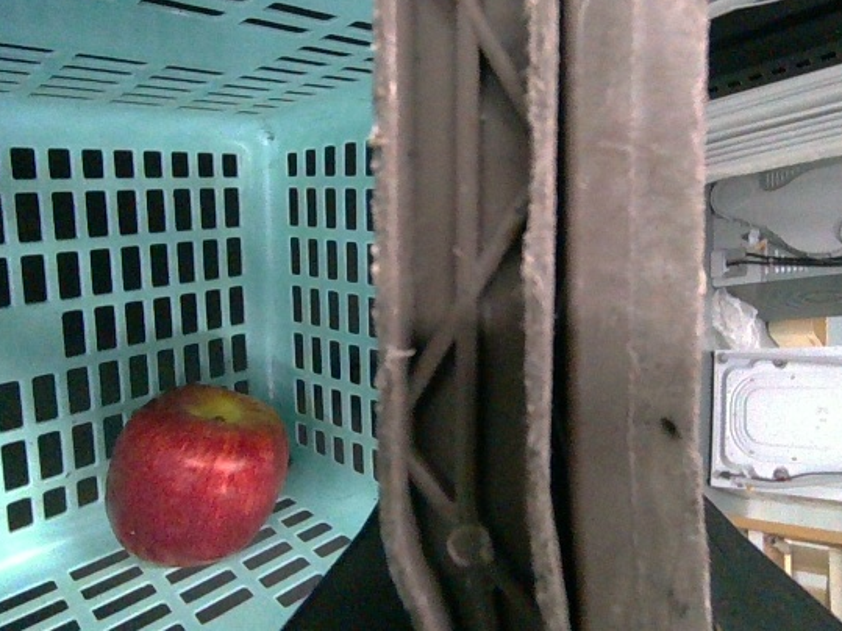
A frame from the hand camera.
Does a 17 cm opening suffice to grasp the apple across its width? Answer yes or no.
Yes
What distance is the apple from the camera at (cm)? Roughly is fine.
26
